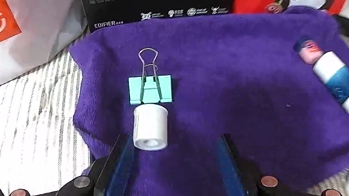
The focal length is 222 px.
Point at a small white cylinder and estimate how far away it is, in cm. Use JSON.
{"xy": [150, 127], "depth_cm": 17.6}
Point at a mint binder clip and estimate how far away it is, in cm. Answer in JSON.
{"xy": [150, 88], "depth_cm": 21.5}
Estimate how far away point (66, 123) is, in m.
0.210
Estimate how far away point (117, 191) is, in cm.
8.2
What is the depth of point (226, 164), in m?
0.096
